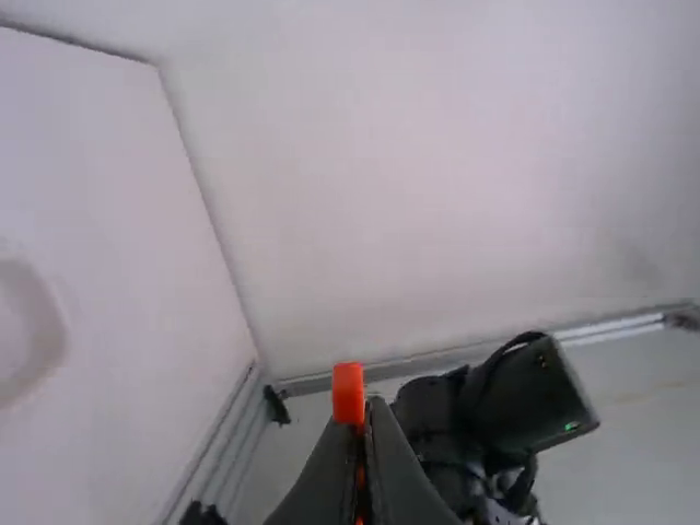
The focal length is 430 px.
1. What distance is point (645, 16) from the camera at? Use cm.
approximately 80.6cm
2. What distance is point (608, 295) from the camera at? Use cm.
approximately 97.4cm
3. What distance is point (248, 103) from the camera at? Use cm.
approximately 89.9cm
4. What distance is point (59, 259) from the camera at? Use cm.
approximately 53.6cm
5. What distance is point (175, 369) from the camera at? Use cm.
approximately 72.4cm
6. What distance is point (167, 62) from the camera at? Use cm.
approximately 88.3cm
